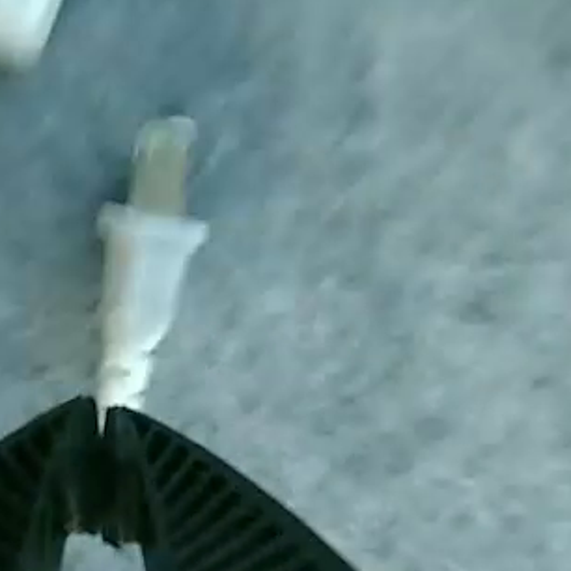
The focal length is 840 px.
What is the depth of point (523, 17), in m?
0.171
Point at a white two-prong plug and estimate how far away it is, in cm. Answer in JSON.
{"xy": [146, 256], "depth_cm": 14.3}
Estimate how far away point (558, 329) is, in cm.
17.3
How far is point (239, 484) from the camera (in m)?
0.109
